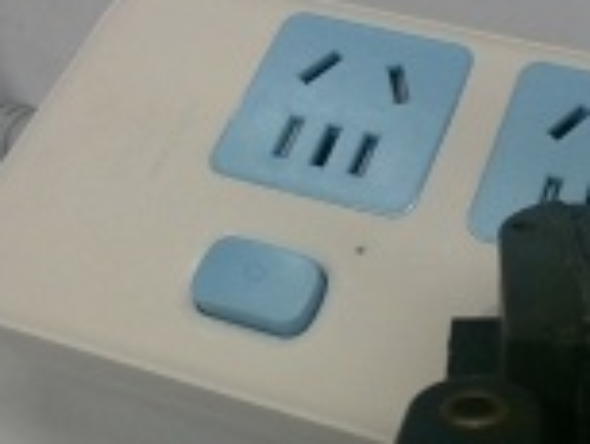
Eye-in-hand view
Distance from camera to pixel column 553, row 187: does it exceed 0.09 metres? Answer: yep
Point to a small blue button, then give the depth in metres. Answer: column 260, row 287, 0.12 metres
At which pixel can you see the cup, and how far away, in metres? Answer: I can't tell, because I don't see any cup.
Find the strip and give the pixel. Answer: column 156, row 245
